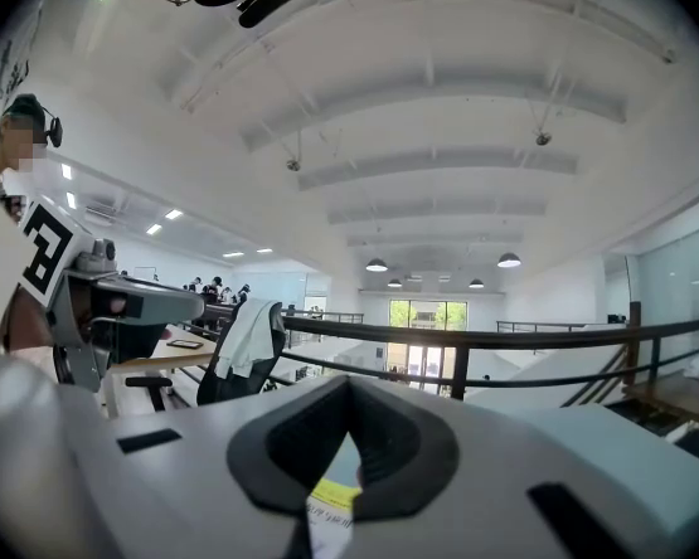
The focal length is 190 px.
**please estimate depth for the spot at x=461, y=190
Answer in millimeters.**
3600 millimeters.

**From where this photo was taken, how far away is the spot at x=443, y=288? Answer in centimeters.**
611.9 centimeters.

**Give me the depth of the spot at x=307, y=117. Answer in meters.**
2.190 meters.

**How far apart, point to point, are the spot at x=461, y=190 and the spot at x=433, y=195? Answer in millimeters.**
625 millimeters.

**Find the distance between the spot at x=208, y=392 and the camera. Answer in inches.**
30.3 inches.

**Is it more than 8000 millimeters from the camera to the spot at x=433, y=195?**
No.

